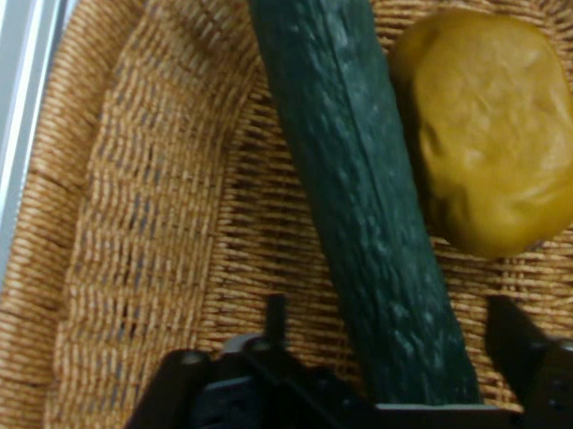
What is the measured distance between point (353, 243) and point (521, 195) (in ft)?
0.17

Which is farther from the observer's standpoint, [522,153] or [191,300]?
[191,300]

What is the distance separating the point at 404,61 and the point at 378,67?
0.075 ft

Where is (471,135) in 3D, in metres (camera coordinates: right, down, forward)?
(0.056, -0.024, 0.173)

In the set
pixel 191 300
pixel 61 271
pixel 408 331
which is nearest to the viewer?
pixel 408 331

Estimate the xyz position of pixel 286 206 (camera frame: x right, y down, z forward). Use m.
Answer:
(0.000, -0.003, 0.233)

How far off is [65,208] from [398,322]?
0.11 metres

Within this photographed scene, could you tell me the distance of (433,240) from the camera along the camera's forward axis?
21.4 cm

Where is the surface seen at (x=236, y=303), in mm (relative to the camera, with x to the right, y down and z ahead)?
(-20, 36, 228)

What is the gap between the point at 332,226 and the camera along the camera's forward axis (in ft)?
0.57

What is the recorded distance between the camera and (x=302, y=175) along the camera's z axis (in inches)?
7.10

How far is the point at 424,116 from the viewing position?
0.18 m

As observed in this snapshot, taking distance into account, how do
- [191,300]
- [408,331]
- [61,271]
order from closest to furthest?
[408,331] → [61,271] → [191,300]

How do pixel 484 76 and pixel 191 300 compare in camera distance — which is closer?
pixel 484 76

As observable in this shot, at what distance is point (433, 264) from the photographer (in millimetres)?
175

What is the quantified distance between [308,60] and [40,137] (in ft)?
0.29

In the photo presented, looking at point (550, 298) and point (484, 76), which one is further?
point (550, 298)

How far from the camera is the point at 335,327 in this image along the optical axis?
22.1 cm

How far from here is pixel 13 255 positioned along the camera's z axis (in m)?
0.18

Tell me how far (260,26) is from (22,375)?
0.427 ft

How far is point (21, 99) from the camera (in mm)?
349

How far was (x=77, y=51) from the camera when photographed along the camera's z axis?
19.1 centimetres

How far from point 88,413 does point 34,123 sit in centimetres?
21.0
